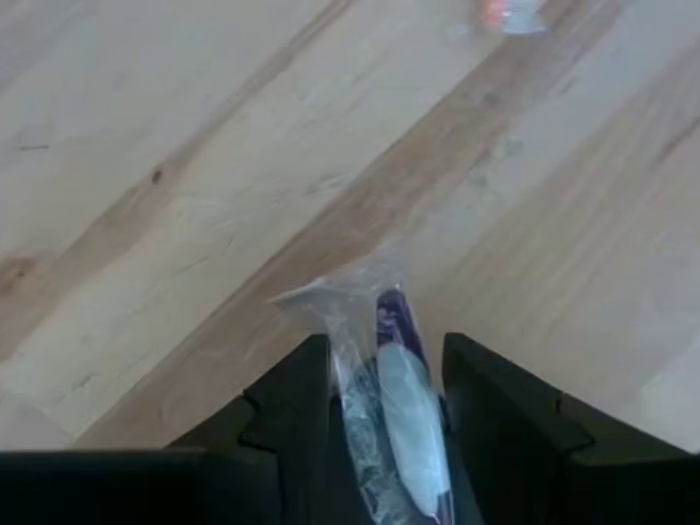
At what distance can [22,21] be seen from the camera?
0.462 feet

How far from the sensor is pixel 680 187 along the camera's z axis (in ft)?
0.593

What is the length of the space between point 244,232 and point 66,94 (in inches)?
2.75

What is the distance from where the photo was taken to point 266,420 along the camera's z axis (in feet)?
0.215

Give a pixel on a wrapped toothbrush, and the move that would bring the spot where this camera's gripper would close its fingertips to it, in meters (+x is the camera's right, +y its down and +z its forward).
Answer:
(397,401), offset (0.006, 0.020, 0.028)

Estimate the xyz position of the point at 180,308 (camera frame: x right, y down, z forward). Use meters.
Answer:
(-0.059, 0.016, 0.161)

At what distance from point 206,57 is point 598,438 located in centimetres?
14.8

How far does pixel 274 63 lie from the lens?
0.153 metres

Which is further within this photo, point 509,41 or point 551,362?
point 551,362

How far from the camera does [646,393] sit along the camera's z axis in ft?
0.636

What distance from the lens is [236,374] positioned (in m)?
0.168

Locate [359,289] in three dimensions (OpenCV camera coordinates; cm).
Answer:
(0.3, 1.0, 16.9)

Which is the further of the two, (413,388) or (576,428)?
(413,388)

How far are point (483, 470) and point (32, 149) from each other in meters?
0.157

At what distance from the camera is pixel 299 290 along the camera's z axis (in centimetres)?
16.6

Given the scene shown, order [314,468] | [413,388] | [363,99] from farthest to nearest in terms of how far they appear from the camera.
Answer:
[363,99] > [413,388] > [314,468]

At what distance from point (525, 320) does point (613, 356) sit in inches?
1.65

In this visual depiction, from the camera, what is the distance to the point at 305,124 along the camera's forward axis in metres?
0.158
